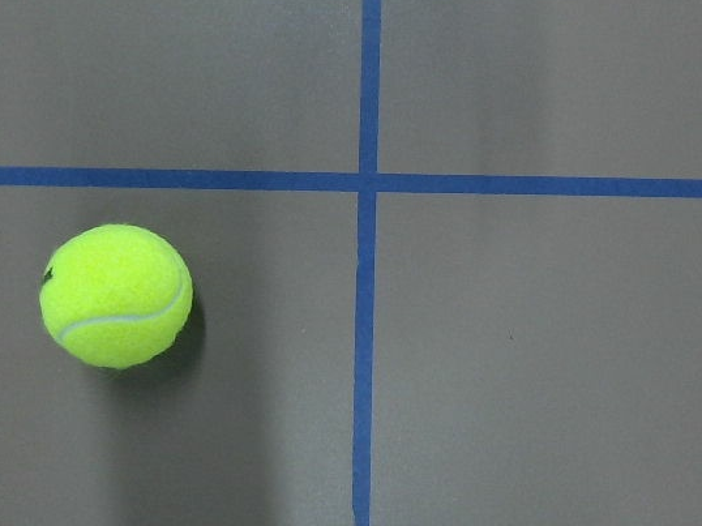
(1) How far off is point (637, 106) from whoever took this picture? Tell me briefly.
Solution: Point (637, 106) sits 12.8 in from the camera.
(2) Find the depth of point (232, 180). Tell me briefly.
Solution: Relative to the camera, point (232, 180) sits at a depth of 12.9 in.
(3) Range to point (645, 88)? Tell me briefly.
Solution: The z-distance from the camera to point (645, 88) is 12.8 in.
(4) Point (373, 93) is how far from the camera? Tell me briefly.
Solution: The distance from the camera to point (373, 93) is 12.8 in.
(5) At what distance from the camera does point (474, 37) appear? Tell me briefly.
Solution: The range from the camera to point (474, 37) is 12.7 in.
